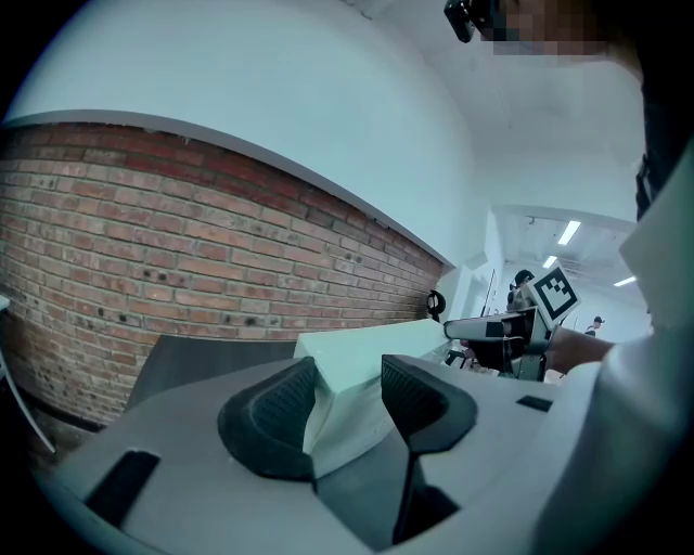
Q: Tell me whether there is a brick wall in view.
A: Yes, a brick wall runs along the left side of the scene.
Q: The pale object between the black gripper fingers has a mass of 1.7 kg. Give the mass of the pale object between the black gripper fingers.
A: The pale object has a mass of 1.7 kg.
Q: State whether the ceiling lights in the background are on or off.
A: On
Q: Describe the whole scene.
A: A gripper with black ribbed fingers is around a pale, angular object above a dark surface. A brick wall with a white upper section is on the left, and another device with a black-and-white square marker is on the right. People and bright ceiling lights are visible in the room beyond.
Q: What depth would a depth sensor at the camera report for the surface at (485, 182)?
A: Estimated at 1298 mm.
